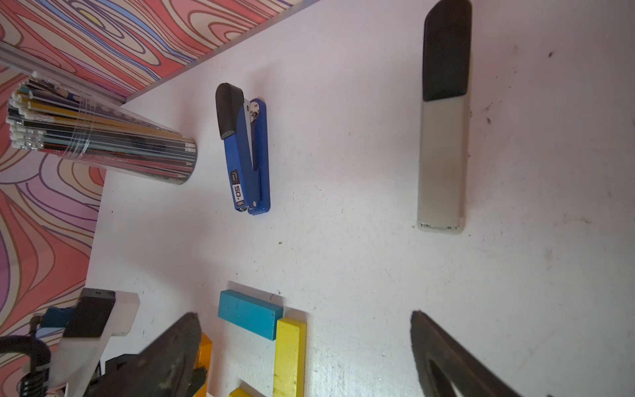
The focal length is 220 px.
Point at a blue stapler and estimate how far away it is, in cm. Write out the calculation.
Location: (241, 114)
Opposite edges: (225, 150), (267, 146)
Apparent size = √((267 - 225)² + (150 - 146)²) = 42 px
Real size ≈ 5.5 cm
Depth = focal length · real size / apparent size = 220 · 5.5 / 42 = 28.8 cm
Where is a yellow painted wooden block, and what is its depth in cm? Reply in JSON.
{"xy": [292, 328], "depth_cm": 22.7}
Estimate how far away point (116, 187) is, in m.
0.550
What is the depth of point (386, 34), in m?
0.244
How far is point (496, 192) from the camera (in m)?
0.171
